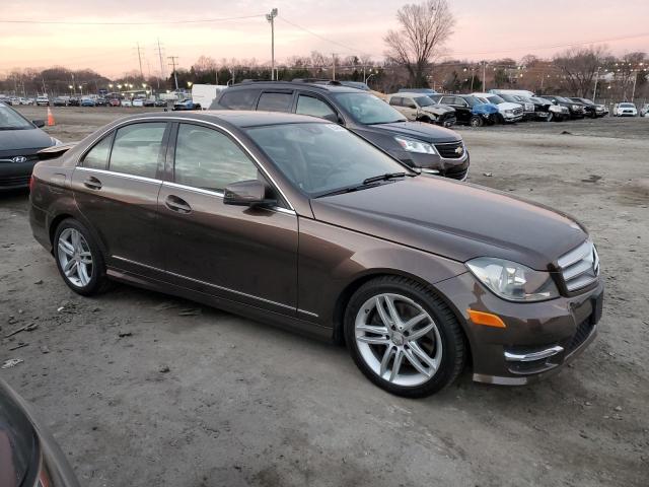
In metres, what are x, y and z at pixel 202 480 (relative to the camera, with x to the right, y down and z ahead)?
(-0.58, 1.12, 2.53)

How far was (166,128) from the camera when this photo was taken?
4.14 m

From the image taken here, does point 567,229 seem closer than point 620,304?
Yes

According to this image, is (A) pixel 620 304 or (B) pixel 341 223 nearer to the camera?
(B) pixel 341 223

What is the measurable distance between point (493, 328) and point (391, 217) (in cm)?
87

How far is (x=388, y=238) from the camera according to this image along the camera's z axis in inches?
122

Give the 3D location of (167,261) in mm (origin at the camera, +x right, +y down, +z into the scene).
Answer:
(-1192, 135, 4062)

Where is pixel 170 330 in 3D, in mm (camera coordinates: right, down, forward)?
(-1179, 665, 4098)

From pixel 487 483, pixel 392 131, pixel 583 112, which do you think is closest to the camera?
pixel 487 483

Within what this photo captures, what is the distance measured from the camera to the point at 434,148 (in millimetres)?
8266

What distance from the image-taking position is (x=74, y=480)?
1599 millimetres

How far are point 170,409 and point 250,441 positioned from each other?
1.92 feet

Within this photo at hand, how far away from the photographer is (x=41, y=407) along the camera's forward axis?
312cm

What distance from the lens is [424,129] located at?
350 inches

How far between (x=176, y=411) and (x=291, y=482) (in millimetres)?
898

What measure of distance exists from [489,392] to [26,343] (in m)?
3.27

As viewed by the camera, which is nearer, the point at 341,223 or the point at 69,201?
the point at 341,223

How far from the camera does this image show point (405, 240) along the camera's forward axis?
304 cm

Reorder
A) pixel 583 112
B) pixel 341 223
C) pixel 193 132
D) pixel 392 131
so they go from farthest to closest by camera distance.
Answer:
pixel 583 112 > pixel 392 131 > pixel 193 132 > pixel 341 223

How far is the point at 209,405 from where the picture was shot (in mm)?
3127

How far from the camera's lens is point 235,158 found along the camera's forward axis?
3.77 m

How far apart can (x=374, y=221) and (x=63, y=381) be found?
7.26 ft

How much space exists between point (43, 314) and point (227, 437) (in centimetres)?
246
